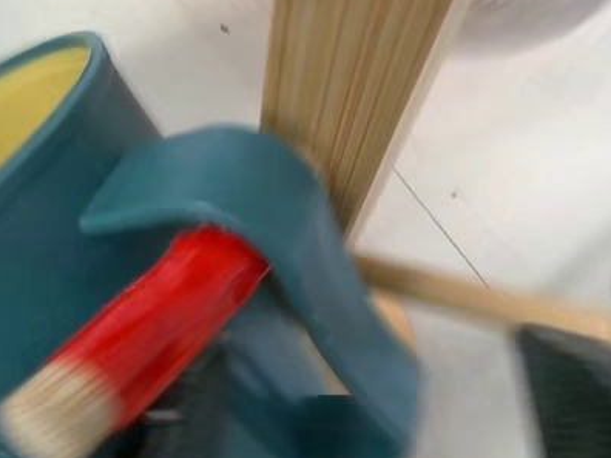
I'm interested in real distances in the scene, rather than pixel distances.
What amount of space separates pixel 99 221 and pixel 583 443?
0.232 ft

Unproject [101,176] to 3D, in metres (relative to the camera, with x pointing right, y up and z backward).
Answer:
(-0.030, 0.008, -0.090)

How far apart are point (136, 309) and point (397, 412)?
58 millimetres

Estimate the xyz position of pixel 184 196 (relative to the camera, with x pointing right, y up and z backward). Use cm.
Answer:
(-1.6, 0.4, -8.1)

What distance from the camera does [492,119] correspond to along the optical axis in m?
0.293

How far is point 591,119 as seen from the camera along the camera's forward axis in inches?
11.70

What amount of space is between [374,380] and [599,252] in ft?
0.646

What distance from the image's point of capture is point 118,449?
6.6 centimetres

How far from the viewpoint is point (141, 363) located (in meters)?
0.068

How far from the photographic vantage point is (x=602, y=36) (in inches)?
12.74

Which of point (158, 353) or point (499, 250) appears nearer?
point (158, 353)

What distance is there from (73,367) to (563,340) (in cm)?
6.7

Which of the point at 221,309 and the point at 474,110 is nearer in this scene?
the point at 221,309

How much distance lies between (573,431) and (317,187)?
0.051 metres

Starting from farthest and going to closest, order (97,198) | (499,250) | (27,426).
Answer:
(499,250)
(97,198)
(27,426)

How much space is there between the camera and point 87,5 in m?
0.331

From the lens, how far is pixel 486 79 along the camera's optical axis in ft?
0.994

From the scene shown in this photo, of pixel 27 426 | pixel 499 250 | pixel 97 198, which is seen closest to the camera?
pixel 27 426

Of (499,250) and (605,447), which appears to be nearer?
(605,447)

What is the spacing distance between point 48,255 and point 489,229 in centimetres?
21.5

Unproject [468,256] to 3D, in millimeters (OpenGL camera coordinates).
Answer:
(69, -12, -257)

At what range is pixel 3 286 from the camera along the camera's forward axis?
81 millimetres

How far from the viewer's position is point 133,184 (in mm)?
87
